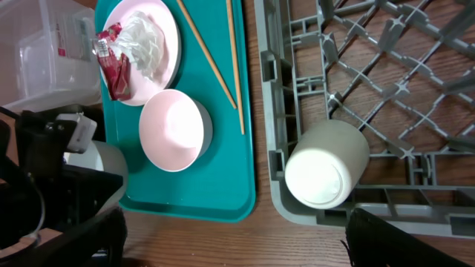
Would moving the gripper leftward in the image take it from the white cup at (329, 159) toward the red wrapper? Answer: yes
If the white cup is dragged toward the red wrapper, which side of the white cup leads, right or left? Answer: left
